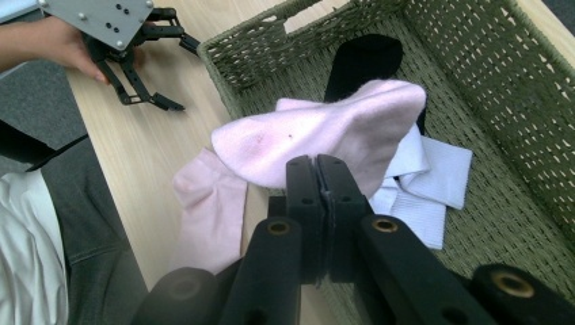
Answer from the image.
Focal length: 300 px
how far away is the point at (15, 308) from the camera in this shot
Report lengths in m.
0.365 meters.
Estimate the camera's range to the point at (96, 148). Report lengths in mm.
400 millimeters.
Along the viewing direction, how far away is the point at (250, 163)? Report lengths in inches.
5.5 inches.
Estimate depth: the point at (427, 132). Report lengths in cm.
34.9 centimeters.
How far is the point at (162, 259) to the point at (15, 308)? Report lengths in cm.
19.4 centimeters.
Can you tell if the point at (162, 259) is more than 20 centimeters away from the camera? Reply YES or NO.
YES.
